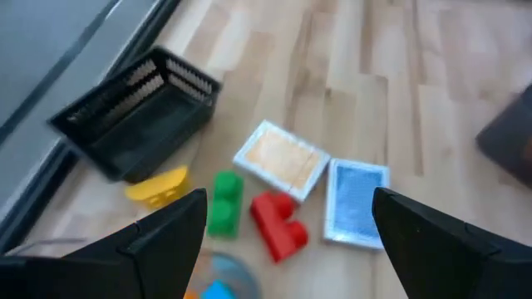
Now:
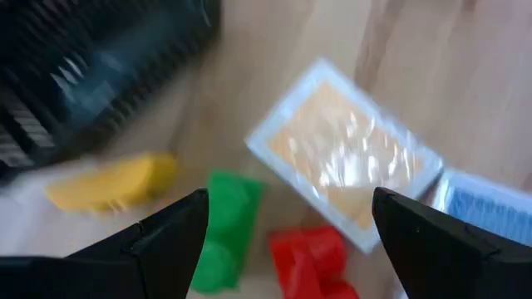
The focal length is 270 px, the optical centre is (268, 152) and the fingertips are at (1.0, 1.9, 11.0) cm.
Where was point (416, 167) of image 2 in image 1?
[317, 159]
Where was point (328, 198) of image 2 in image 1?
[277, 178]
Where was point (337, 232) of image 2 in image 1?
[286, 194]
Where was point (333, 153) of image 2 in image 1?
[277, 158]
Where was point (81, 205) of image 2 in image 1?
[147, 196]
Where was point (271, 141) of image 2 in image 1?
[245, 156]
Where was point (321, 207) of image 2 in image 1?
[275, 183]
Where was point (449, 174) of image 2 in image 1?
[334, 160]
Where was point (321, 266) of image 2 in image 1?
[281, 214]
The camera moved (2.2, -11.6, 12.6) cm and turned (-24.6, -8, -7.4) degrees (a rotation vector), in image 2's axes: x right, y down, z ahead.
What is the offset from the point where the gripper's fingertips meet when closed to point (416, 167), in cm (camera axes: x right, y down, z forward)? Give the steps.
Match in image 1: (317, 159)
Lens distortion: small
Corrected for the turn = (317, 159) rotated by (24.6, 8, 7.4) degrees = (370, 45)
Parallax in y = 45 - 167 = -122 px
Pixels from centre = 45 - 152 = -107 px
Depth = (focal length × move down - pixels from centre × move ahead) / parallax = (270 × (-11.6) - (-107) × 12.6) / (-122) = (-3132 - (-1348.2)) / (-122) = -1783.8 / (-122) = 14.6 cm
Right of the camera = (x - centre x) × depth / focal length = (416 - 268) × 14.6 / 270 = 8.0 cm
Down from the camera = (y - centre y) × depth / focal length = (167 - 152) × 14.6 / 270 = 0.8 cm
Offset = (right, down, depth) - fingertips = (8.0, 0.8, 14.6) - (1.0, 1.9, 11.0) = (7.0, -1.1, 3.6) cm
Between the fingers? no
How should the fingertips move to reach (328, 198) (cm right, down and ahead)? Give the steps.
Match in image 1: (277, 178)
Lens distortion: small
Corrected for the turn = (277, 178) rotated by (24.6, 8, 7.4) degrees = (321, 62)
Parallax in y = 62 - 198 = -136 px
Pixels from centre = 62 - 152 = -90 px
Depth = (focal length × move down - pixels from centre × move ahead) / parallax = (270 × (-11.6) - (-90) × 12.6) / (-136) = (-3132 - (-1134)) / (-136) = -1998 / (-136) = 14.7 cm
Right of the camera = (x - centre x) × depth / focal length = (328 - 268) × 14.7 / 270 = 3.3 cm
Down from the camera = (y - centre y) × depth / focal length = (198 - 152) × 14.7 / 270 = 2.5 cm
Offset = (right, down, depth) - fingertips = (3.3, 2.5, 14.7) - (1.0, 1.9, 11.0) = (2.3, 0.6, 3.7) cm
Between the fingers? no
